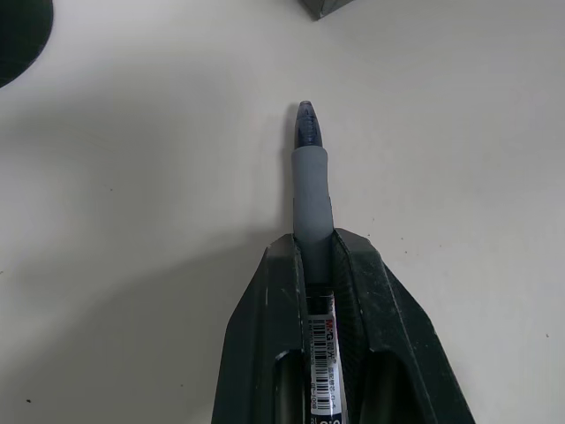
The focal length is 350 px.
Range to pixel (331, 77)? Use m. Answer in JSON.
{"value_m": 0.120}

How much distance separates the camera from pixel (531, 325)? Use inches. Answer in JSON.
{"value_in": 3.9}

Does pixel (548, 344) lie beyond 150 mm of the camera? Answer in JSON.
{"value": false}

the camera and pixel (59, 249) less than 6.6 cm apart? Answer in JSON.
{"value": false}

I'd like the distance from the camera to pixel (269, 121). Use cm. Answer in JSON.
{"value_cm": 11.6}

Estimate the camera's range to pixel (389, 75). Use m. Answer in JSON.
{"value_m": 0.120}

